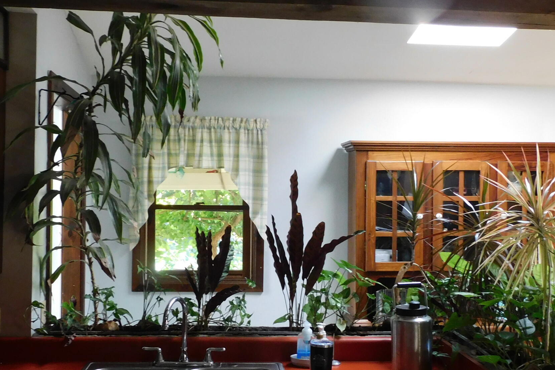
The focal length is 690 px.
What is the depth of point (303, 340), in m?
2.994
